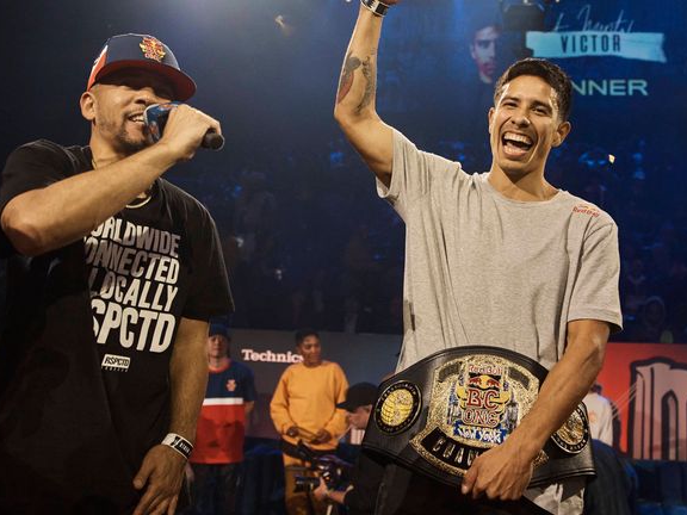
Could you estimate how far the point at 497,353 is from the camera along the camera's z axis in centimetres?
171

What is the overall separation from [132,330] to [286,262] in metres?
8.73

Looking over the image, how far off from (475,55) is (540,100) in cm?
1282

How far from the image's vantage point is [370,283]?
9.69 m

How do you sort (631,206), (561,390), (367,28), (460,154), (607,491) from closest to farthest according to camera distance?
1. (561,390)
2. (367,28)
3. (607,491)
4. (631,206)
5. (460,154)

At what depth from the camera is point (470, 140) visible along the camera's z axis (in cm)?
1501

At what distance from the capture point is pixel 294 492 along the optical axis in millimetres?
6654

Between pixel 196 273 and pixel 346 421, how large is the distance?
5.22 metres

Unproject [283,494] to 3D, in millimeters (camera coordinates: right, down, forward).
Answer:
(-568, 2244, 7233)

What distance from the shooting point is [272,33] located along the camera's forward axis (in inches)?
558

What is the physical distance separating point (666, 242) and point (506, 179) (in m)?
8.69

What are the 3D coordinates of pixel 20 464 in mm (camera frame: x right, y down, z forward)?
(-752, 484, 1820)

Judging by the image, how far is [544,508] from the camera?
1.66 m

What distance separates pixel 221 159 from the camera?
48.1ft

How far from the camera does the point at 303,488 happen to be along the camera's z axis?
21.3ft

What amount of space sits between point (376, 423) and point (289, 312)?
25.8ft

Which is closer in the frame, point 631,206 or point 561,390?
point 561,390

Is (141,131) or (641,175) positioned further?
(641,175)

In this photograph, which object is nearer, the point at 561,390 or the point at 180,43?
the point at 561,390

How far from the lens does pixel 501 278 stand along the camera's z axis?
183 cm

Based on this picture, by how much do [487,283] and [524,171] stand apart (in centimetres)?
36

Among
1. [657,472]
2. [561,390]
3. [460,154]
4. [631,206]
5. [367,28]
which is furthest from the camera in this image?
[460,154]

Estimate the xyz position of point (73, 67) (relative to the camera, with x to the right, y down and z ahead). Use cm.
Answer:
(-435, -307, 1253)
